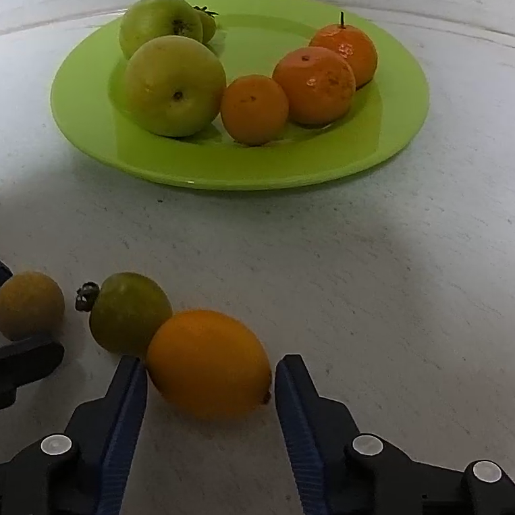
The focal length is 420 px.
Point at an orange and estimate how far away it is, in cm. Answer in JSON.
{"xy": [206, 364], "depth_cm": 11.2}
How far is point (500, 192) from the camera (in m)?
0.18
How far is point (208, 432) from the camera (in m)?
0.13
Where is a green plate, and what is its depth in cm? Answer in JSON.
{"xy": [262, 29], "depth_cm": 27.2}
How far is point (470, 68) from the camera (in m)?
0.26
